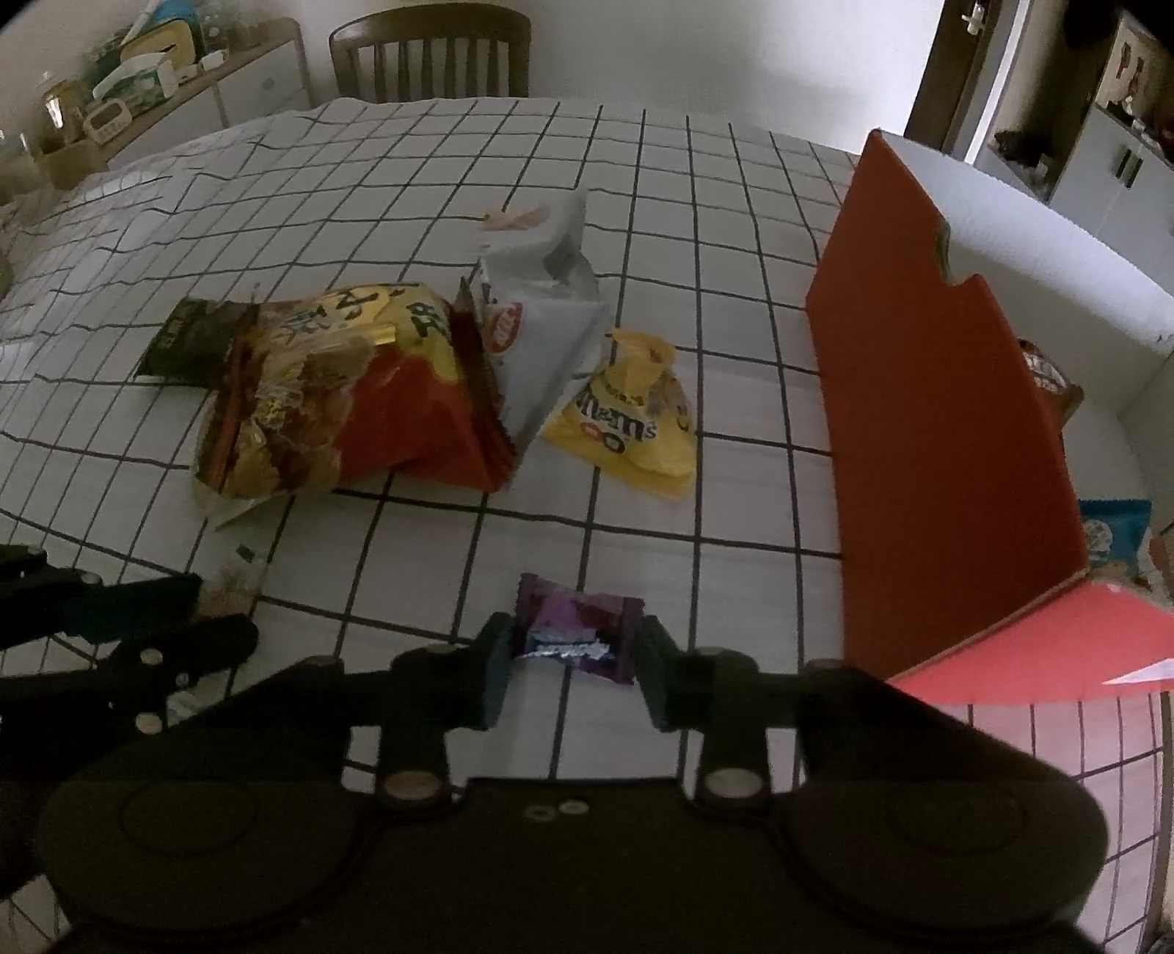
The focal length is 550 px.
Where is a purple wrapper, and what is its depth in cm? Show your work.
Pixel: (588, 630)
Edges: (568, 664), (585, 593)
Apparent size = √((585 - 568)² + (664 - 593)²) = 73 px
True size ≈ 2.3 cm
Depth = focal length × true size / apparent size = 550 × 2.3 / 73 = 17.3 cm
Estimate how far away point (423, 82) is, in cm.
83.4
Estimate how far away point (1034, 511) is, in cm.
8.4
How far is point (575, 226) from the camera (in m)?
0.21
